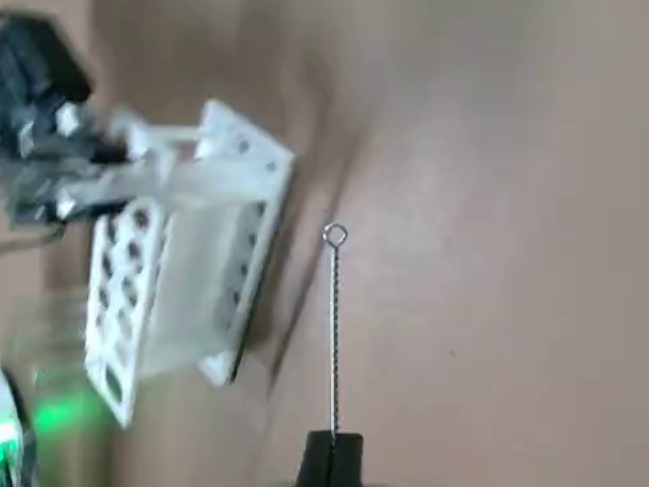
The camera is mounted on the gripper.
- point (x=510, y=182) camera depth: 25.8 cm
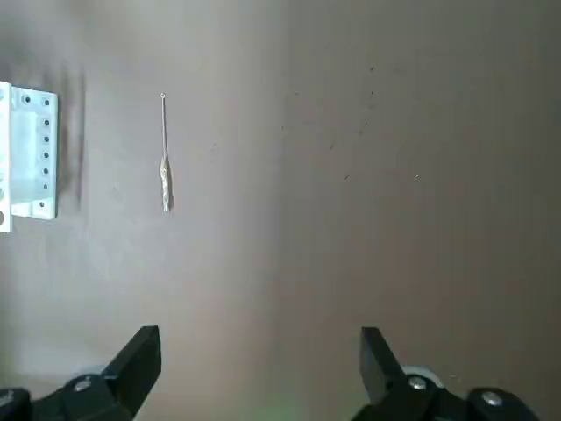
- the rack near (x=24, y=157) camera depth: 56.6 cm
